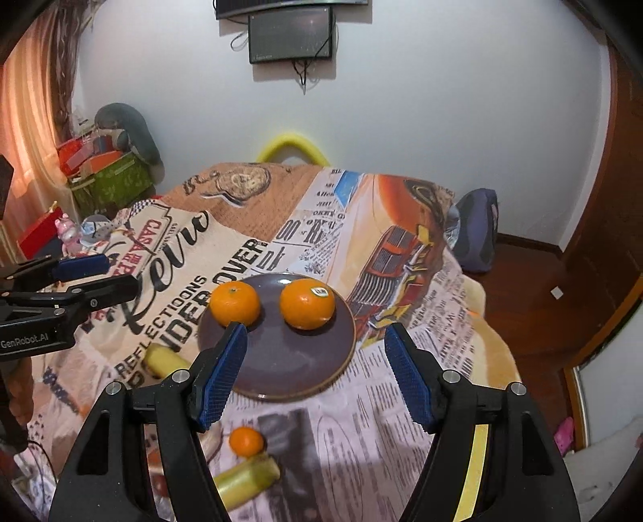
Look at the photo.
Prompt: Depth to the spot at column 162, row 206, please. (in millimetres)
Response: around 485 mm

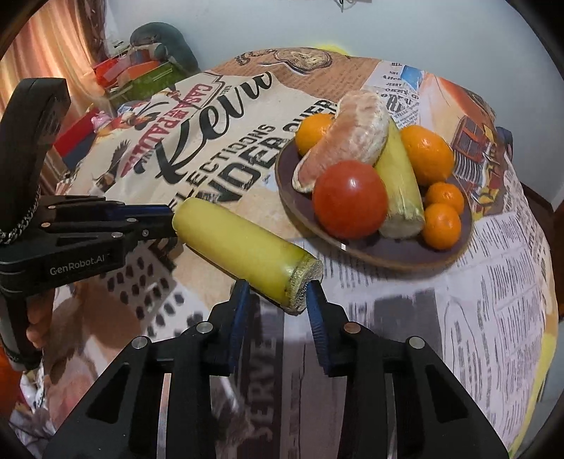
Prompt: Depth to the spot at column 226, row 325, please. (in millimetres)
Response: around 81 mm

